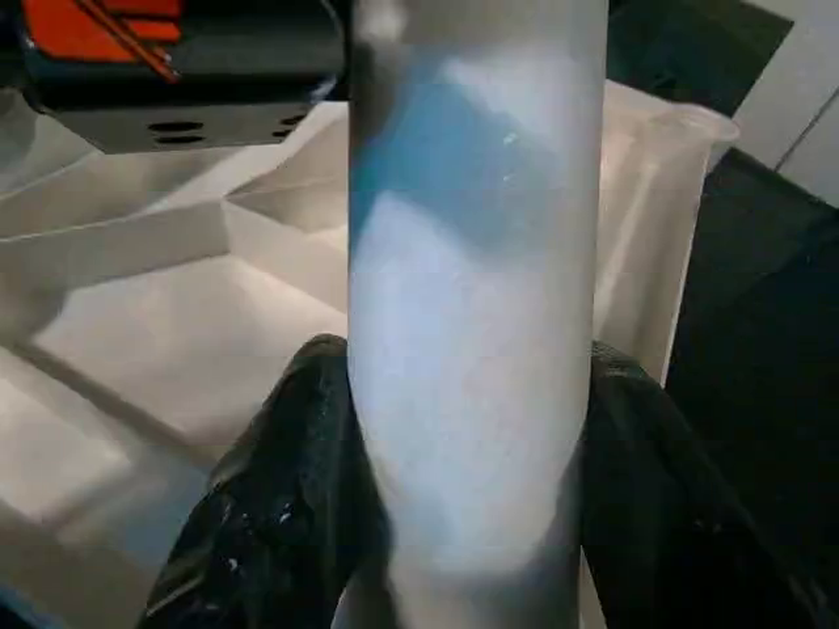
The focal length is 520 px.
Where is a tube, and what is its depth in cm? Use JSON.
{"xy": [476, 112], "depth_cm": 7.2}
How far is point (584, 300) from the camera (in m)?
0.083
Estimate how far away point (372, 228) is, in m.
0.080
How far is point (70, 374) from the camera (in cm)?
21.4
